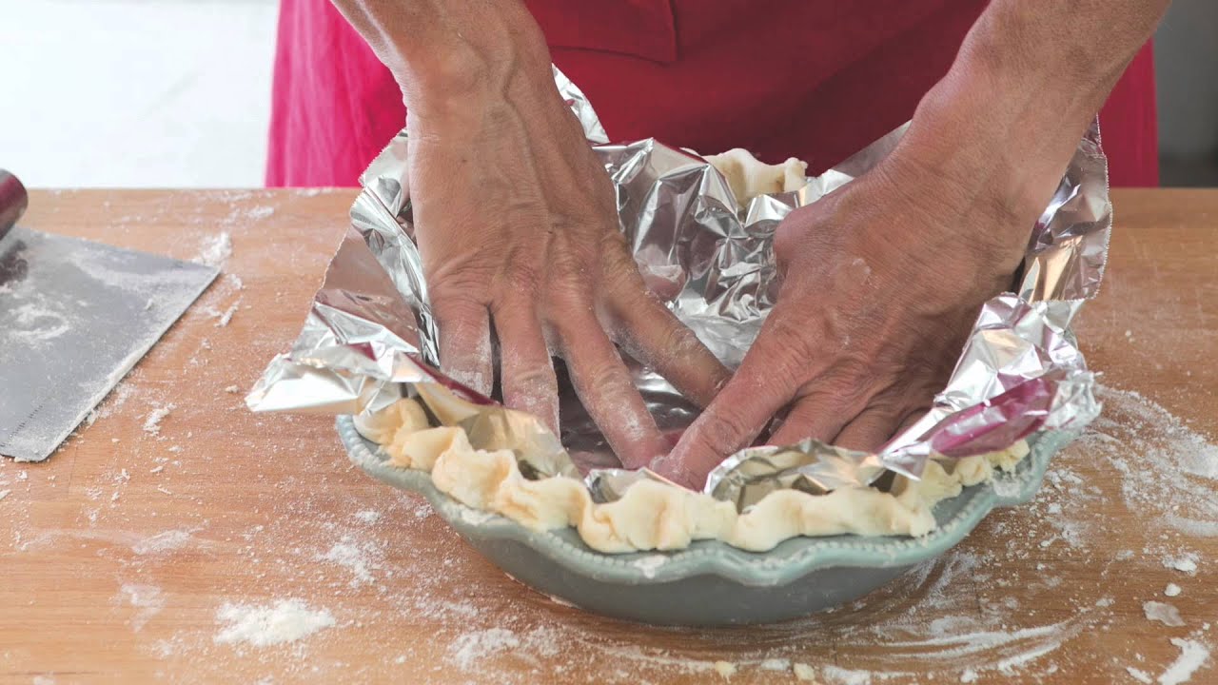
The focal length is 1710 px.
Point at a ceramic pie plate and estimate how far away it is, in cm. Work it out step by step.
Pixel: (708, 562)
Endpoints: (373, 477), (1036, 489)
Span in the image = sqrt((1036 - 373)^2 + (489 - 477)^2) = 663 px
Actual span: about 24.7 cm
Depth = focal length * actual span / span in the image = 1710 * 24.7 / 663 = 63.7 cm
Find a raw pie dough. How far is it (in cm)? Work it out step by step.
Pixel: (662, 502)
Endpoints: (356, 424), (1009, 468)
Span in the image = sqrt((1009 - 356)^2 + (468 - 424)^2) = 654 px
Actual span: about 23.9 cm
Depth = focal length * actual span / span in the image = 1710 * 23.9 / 654 = 62.5 cm
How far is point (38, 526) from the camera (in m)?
0.75
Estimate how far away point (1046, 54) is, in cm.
69.7
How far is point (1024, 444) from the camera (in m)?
0.65
